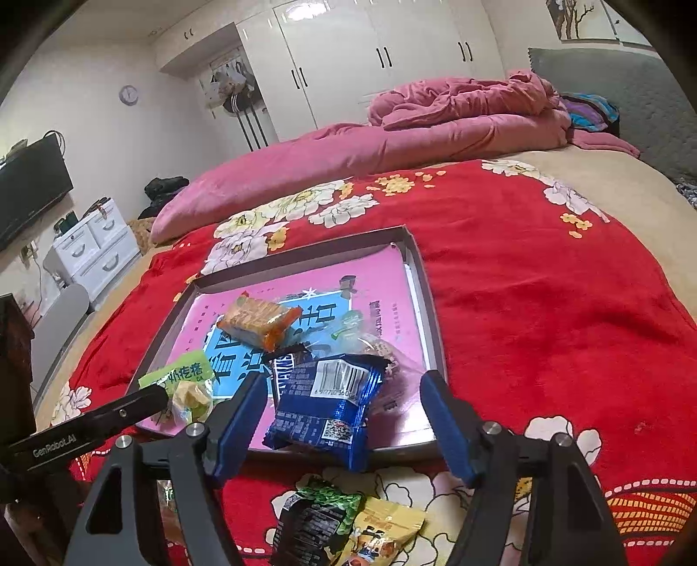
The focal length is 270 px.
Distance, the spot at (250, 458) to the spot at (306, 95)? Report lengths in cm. 269.9 cm
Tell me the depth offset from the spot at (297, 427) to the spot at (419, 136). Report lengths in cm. 39.2 cm
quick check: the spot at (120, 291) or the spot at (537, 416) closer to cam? The spot at (537, 416)
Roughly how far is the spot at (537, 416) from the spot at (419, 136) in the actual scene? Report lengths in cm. 61.8 cm
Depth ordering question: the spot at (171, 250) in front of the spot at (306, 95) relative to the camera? Yes
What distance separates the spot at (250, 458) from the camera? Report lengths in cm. 15.3 cm
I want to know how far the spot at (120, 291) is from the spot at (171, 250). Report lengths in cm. 25.4 cm
